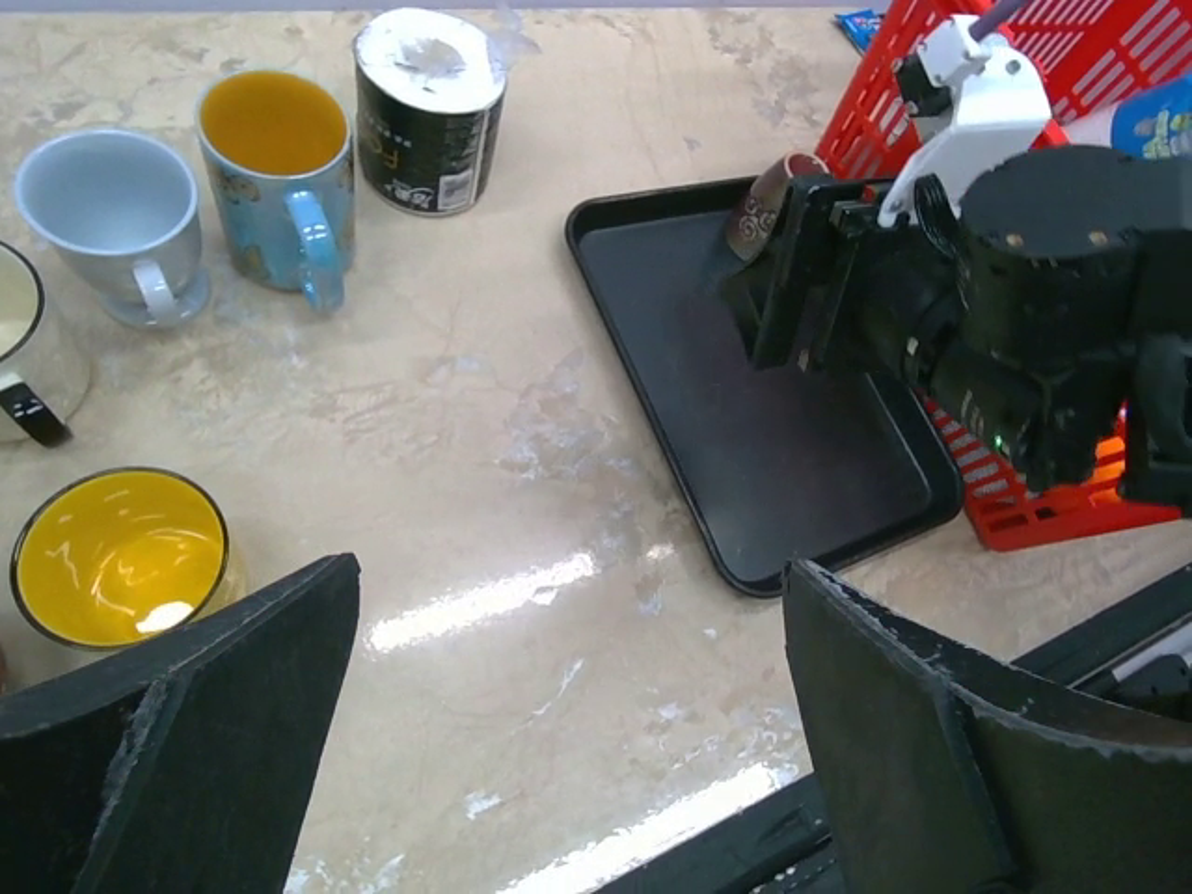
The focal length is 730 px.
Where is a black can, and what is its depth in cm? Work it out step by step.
Location: (429, 66)
Opposite edges: (358, 112), (500, 112)
Size in the image = 500 - 358 = 142 px
Physical size ~ 9.8 cm
Depth = focal length * physical size / size in the image = 730 * 9.8 / 142 = 50.4 cm
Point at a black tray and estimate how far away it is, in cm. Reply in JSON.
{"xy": [826, 470], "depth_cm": 57.7}
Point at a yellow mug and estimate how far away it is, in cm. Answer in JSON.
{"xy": [125, 557], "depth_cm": 39.2}
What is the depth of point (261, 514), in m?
0.442
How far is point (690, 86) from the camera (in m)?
0.710
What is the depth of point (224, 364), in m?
0.471
